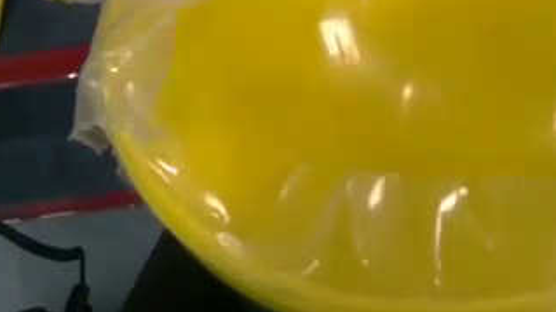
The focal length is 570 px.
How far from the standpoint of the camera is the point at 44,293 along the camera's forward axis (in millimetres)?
1052

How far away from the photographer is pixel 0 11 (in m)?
0.67

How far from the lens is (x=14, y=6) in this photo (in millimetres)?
682

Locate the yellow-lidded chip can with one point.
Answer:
(426, 82)

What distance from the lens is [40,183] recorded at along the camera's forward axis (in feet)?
3.43

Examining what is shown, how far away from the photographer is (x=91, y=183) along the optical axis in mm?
1037

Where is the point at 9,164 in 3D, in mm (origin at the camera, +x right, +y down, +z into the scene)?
(-470, 12, 1057)

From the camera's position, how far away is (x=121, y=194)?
3.454 ft

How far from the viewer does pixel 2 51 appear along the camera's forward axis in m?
0.67

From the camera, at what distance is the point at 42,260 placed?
1.06 meters
